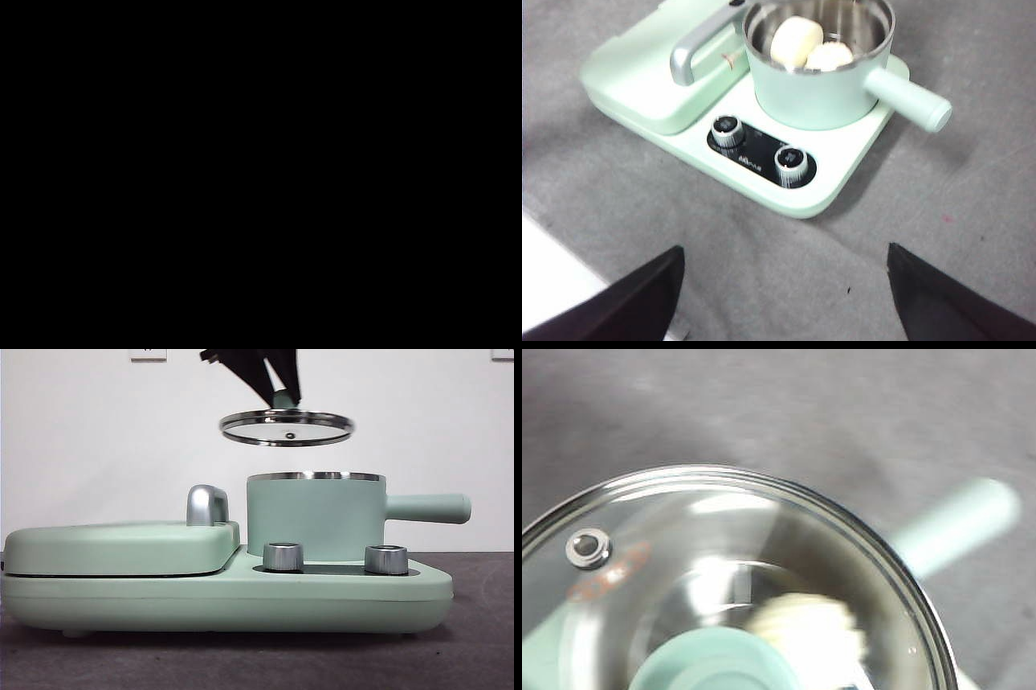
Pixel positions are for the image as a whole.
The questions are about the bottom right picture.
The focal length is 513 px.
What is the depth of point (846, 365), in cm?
40.6
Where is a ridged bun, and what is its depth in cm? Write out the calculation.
Position in the image: (808, 626)
Edge pixels: (778, 596), (854, 684)
Span in pixels = sqrt((854 - 778)**2 + (684 - 596)**2) = 116 px
True span ~ 3.8 cm
Distance = focal length * true span / span in pixels = 513 * 3.8 / 116 = 16.8 cm
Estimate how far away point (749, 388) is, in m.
0.393
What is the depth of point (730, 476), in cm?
16.8
